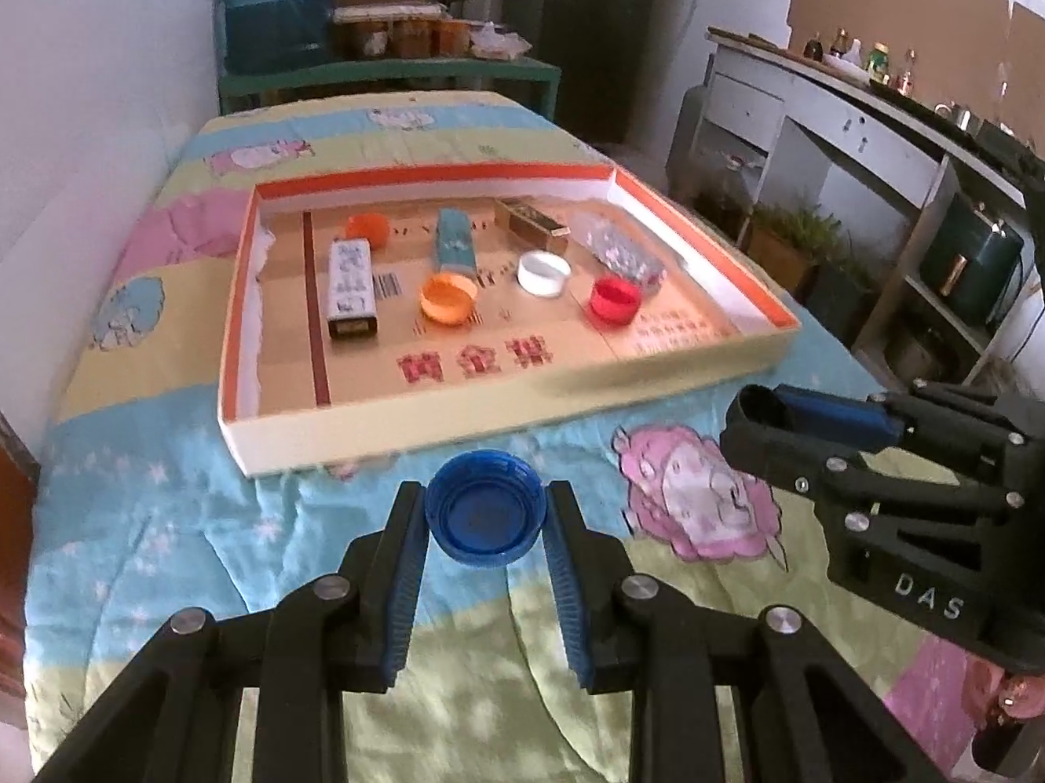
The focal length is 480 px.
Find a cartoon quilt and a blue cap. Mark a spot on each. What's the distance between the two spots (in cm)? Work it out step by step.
Cartoon quilt: pixel (486, 741), depth ≈ 11.4 cm
Blue cap: pixel (486, 500), depth ≈ 12.2 cm
Offset across the image ≈ 7.8 cm
Depth offset = 12.2 − 11.4 = 0.8 cm
Straight-line distance = √(offset across the image² + depth offset²) = √(7.8² + 0.8²) = 7.8 cm
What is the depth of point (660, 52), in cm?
188.9
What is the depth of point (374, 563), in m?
0.086
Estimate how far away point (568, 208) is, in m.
0.372
